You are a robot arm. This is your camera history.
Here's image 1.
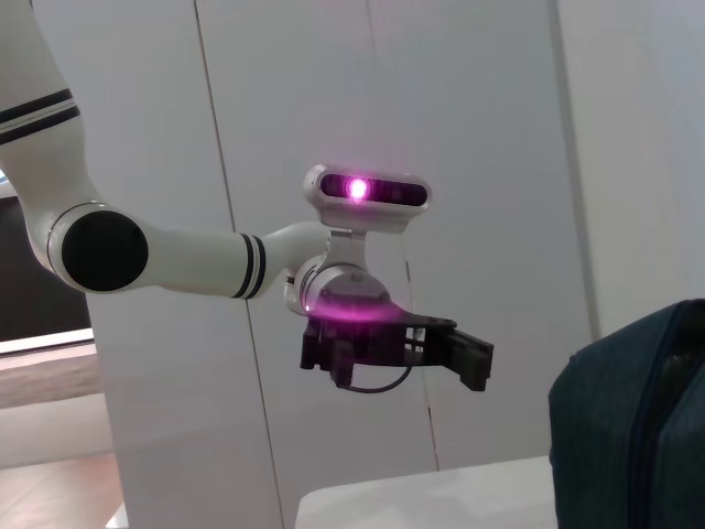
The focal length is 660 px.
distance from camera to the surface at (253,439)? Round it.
1.5m
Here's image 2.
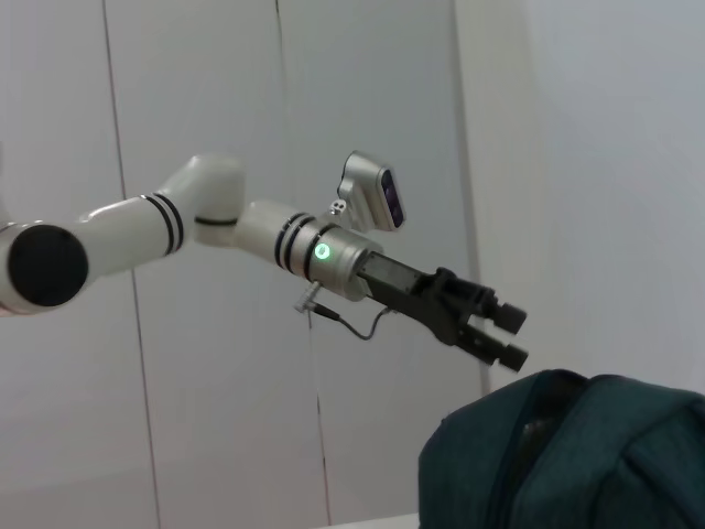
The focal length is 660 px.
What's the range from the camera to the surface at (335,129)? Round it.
1.5m
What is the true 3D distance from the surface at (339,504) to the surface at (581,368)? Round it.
0.8m
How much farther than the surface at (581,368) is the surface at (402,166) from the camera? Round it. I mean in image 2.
0.5m
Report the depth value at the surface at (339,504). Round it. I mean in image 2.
1.5m
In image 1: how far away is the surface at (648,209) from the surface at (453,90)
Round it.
0.5m
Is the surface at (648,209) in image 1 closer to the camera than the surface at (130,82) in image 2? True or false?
True
